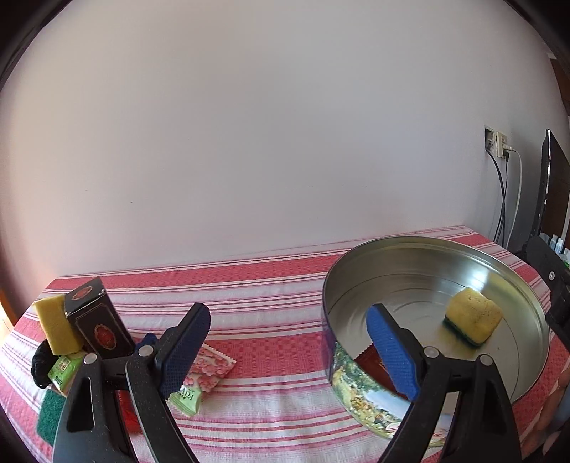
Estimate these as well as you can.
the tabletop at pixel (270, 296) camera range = 29.4 centimeters
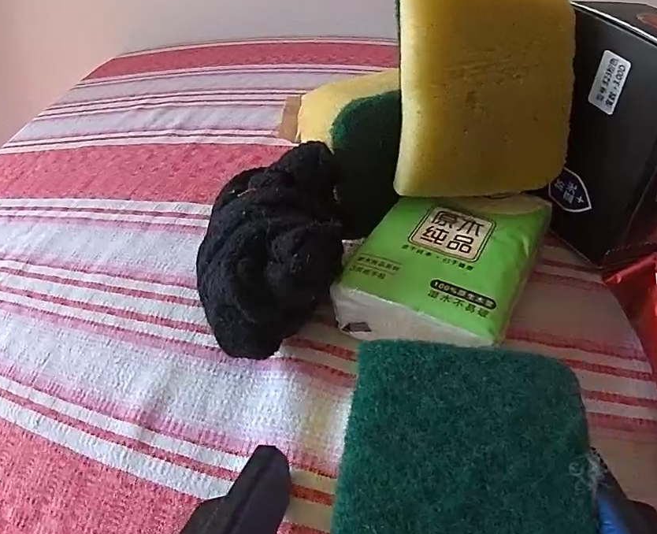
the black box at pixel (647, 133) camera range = 11.6 centimeters
